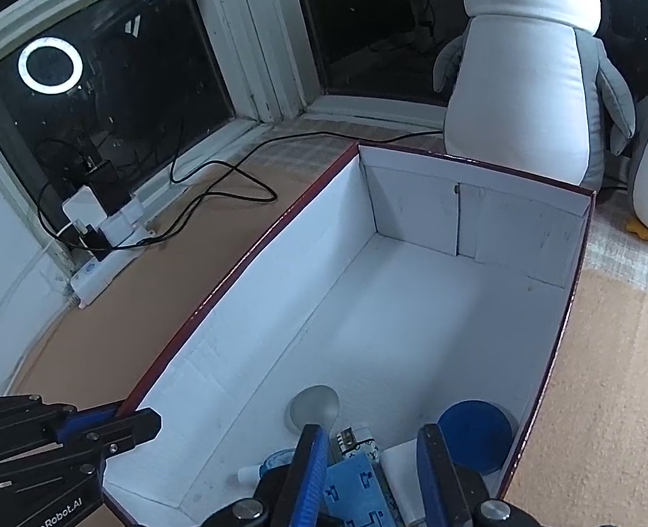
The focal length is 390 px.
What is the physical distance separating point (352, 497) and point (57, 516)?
161mm

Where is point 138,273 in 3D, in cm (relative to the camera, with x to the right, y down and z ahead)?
(-22.8, 0.4, 44.1)

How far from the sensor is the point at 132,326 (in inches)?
14.86

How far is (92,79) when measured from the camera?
43.4 centimetres

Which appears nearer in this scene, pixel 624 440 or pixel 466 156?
pixel 624 440

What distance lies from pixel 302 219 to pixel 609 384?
25.3cm

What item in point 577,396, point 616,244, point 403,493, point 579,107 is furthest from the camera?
point 616,244

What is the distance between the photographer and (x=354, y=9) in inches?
19.20

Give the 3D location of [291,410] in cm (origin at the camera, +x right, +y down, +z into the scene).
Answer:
(-2.5, 10.4, 26.4)

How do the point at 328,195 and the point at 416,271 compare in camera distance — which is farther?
the point at 416,271

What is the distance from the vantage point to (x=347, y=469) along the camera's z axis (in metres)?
0.206

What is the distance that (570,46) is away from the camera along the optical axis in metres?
0.248

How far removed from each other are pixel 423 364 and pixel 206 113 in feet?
1.810

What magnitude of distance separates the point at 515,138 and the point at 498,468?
0.917ft

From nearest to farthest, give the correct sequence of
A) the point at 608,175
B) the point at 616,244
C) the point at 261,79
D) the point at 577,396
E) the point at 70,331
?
1. the point at 577,396
2. the point at 616,244
3. the point at 608,175
4. the point at 70,331
5. the point at 261,79

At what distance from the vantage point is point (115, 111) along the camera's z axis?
483mm

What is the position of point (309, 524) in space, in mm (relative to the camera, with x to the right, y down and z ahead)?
(-5, 58, 74)

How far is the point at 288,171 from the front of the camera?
51.2cm

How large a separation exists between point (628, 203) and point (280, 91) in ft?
1.761

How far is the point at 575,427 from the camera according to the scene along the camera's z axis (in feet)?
0.660

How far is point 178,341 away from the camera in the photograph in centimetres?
21.0

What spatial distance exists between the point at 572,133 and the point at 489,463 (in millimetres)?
291

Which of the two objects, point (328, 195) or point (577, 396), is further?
point (328, 195)
